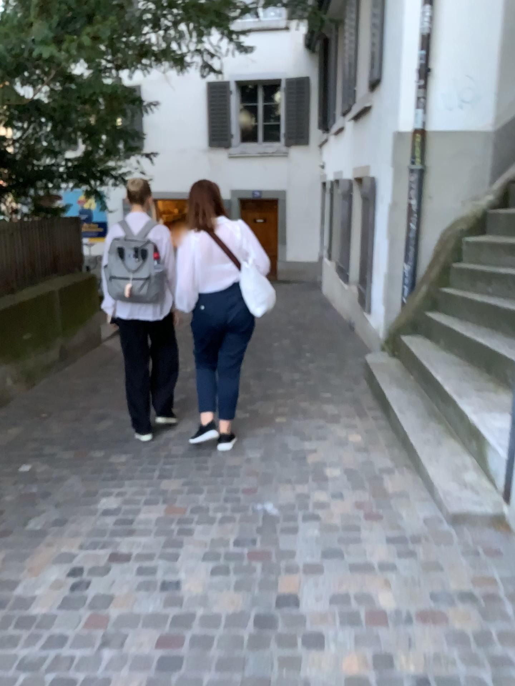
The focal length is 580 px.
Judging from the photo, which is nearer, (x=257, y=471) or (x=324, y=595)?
(x=324, y=595)

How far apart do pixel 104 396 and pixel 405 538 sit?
3109 mm

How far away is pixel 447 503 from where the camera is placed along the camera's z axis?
2.78 metres

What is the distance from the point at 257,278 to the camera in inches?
135

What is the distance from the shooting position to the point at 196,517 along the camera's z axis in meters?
2.87

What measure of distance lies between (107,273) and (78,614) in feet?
6.97

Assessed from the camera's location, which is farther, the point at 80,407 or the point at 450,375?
the point at 80,407

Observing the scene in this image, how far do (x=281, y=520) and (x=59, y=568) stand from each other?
1026mm

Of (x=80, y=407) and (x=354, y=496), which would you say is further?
(x=80, y=407)

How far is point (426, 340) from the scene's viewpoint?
4867 millimetres

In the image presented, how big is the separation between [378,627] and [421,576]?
37 centimetres

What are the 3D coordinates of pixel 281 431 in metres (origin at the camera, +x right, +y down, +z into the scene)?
(0.17, 0.66, 4.00)

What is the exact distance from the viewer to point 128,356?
12.7ft

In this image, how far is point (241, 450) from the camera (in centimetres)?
371

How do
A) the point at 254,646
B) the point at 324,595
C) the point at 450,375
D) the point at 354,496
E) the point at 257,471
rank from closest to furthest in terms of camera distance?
the point at 254,646 → the point at 324,595 → the point at 354,496 → the point at 257,471 → the point at 450,375

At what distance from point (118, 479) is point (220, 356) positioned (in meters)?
0.95

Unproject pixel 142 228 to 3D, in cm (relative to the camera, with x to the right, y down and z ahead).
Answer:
(-72, -68, 363)

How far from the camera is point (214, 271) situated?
3.44m

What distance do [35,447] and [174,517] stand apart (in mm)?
1489

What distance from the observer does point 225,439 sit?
374 centimetres

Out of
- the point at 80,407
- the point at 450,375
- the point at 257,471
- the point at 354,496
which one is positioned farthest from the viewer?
the point at 80,407

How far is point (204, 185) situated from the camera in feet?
11.4

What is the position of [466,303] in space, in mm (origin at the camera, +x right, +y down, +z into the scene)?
(1703, -265, 4688)
